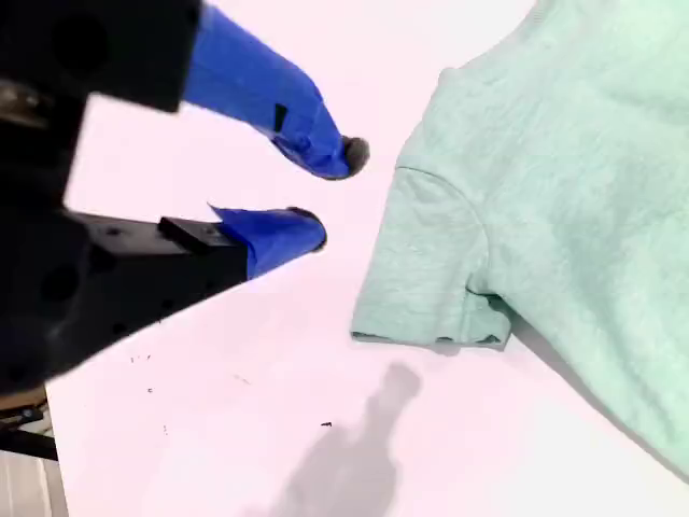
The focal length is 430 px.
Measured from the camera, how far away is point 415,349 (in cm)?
17.2

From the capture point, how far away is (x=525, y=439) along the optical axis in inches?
5.76

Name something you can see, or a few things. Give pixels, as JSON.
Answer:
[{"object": "sleeve", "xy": [431, 260]}]
